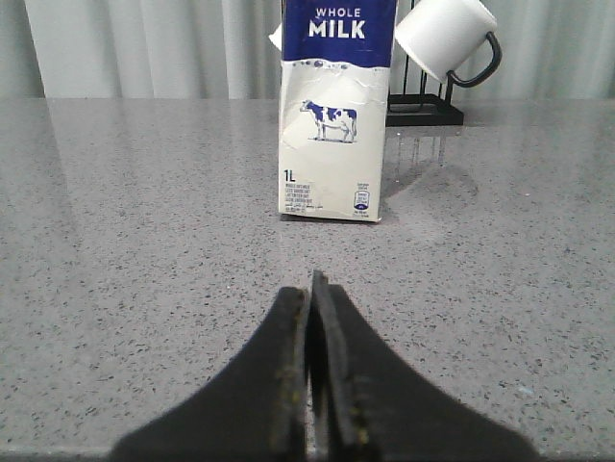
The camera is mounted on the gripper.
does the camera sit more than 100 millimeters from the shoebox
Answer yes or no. I can't spot any shoebox.
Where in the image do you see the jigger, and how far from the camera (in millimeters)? I can't see the jigger here.
Give the depth of the milk carton relative to the camera. Measure in millimeters. Reply in plain English. That's 316 millimeters.
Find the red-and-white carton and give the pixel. I can't answer that: there isn't a red-and-white carton in the photo.
Am I right that the point at (261, 85) is closer to the camera than the point at (597, 178), or not? Answer yes or no. No
